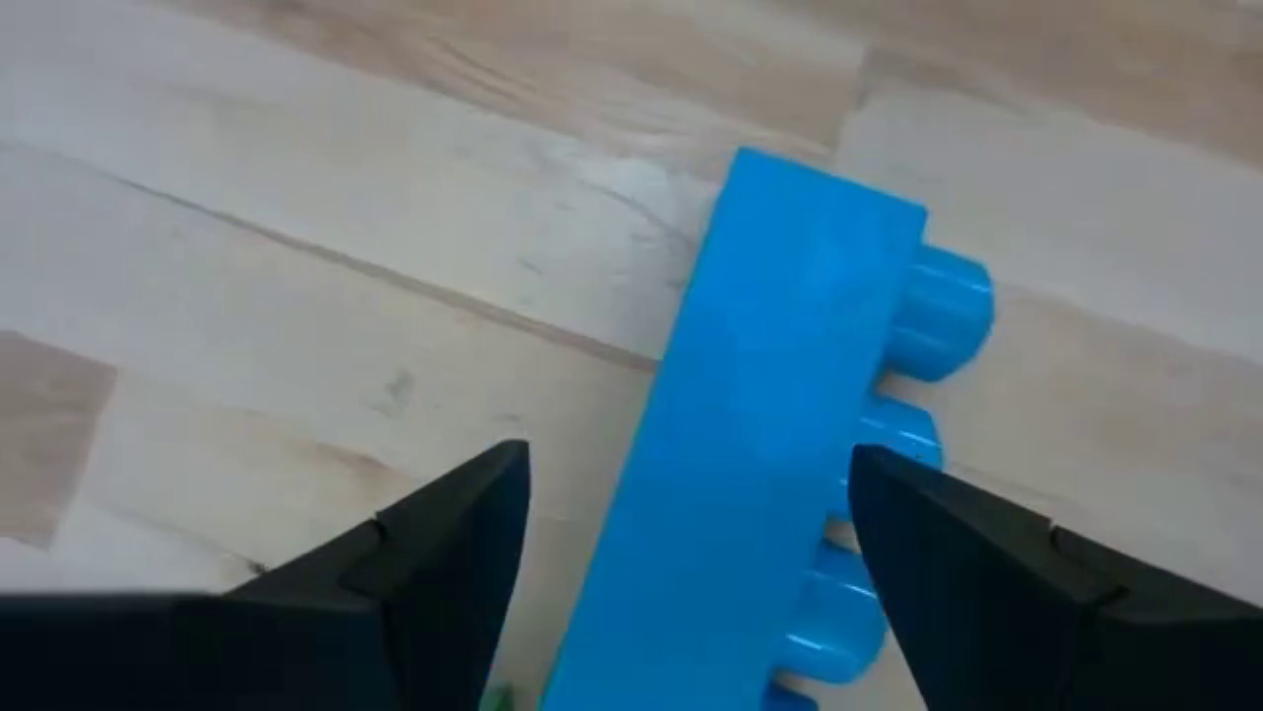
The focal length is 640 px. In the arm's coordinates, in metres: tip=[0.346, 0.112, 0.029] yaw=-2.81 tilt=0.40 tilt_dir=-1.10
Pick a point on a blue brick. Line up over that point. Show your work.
Blue brick: pixel (760, 445)
Going straight down, the gripper lands at: (691, 463)
Offset right in the picture ~ 0.013 m
Offset up in the picture ~ 0.004 m
Picture right, in the arm's axes = (cos(yaw), sin(yaw)) = (cos(-2.81), sin(-2.81)) = (-0.946, -0.326)
Picture up, in the arm's axes = (-sin(yaw), cos(yaw)) = (0.326, -0.946)
Move = offset right * picture right + offset up * picture up = 0.013 * (-0.946, -0.326) + 0.004 * (0.326, -0.946) = (-0.011, -0.008) m
Goal = tip + move = (0.346, 0.112) + (-0.011, -0.008) = (0.335, 0.104) m
Length of the move = sqrt((-0.011)**2 + (-0.008)**2) = 0.014 m
Lined up to begin with (within 0.02 m)? 0.014 < 0.02, so yes
